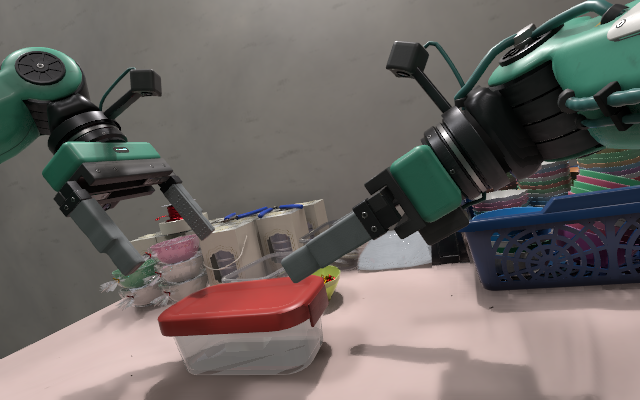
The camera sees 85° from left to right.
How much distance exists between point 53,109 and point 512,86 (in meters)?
0.400

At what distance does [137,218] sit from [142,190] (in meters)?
0.720

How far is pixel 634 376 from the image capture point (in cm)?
23.8

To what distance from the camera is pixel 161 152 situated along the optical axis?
982mm

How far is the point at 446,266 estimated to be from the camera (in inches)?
20.58

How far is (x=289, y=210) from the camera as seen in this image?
0.679 metres

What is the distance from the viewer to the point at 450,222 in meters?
0.262

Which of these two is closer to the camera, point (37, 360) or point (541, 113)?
point (541, 113)

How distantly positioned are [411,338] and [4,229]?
4.928ft

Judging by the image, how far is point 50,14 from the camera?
1.029m

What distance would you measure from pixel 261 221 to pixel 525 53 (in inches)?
20.28

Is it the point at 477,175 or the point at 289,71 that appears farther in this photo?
the point at 289,71

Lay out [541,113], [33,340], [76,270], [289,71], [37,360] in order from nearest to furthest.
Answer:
[541,113]
[37,360]
[289,71]
[76,270]
[33,340]

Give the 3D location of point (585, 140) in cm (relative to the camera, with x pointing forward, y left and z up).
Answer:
(21.5, -16.3, 3.7)

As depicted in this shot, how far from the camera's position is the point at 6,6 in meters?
1.077

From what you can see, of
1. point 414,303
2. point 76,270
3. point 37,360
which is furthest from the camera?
point 76,270

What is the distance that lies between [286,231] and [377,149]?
0.301 m

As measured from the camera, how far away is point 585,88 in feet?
0.571

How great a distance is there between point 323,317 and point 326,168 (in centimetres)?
46.3

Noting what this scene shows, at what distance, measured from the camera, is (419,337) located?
13.54 inches

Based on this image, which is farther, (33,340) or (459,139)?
(33,340)

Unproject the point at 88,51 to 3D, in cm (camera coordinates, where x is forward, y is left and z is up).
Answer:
(100.7, 66.7, 42.8)

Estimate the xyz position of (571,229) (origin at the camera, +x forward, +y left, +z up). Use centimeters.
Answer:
(36.0, -25.9, -3.0)
